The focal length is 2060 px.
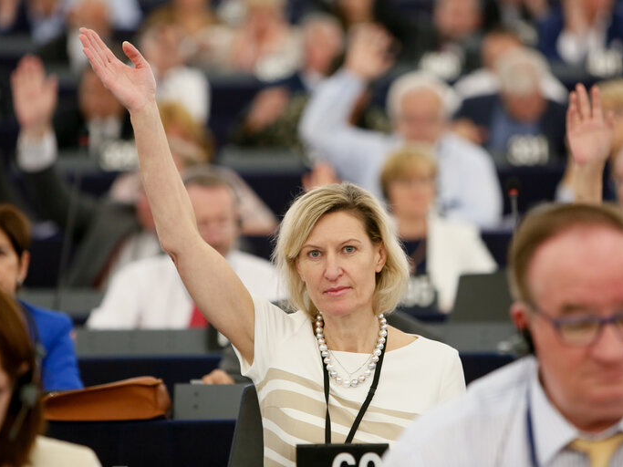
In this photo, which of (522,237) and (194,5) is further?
(194,5)

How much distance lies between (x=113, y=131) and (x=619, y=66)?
4.91m

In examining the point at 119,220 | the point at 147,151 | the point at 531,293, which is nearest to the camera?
the point at 531,293

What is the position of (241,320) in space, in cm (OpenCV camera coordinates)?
(-17, 21, 489)

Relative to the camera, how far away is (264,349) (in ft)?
16.2

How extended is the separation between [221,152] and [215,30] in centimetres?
395

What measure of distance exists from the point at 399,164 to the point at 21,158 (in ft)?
6.36

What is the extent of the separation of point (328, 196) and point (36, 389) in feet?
6.50

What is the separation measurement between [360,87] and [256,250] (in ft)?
7.47

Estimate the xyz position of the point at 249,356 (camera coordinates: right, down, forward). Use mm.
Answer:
(-150, 297, 4980)

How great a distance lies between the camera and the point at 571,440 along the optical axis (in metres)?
2.98

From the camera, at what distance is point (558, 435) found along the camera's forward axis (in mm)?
2985

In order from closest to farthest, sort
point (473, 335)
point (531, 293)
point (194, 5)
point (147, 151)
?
point (531, 293), point (147, 151), point (473, 335), point (194, 5)

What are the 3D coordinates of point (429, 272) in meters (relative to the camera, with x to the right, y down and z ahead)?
(0.56, 0.18, 9.79)

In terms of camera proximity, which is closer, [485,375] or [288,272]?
[288,272]

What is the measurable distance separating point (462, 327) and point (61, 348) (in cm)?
163

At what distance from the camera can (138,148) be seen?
15.6 ft

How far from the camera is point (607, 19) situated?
1693cm

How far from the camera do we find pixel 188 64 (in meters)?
17.1

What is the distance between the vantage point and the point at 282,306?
5440mm

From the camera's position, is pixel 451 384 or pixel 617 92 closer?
pixel 451 384

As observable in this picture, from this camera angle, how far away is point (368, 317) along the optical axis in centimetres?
522

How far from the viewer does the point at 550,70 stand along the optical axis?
52.9ft
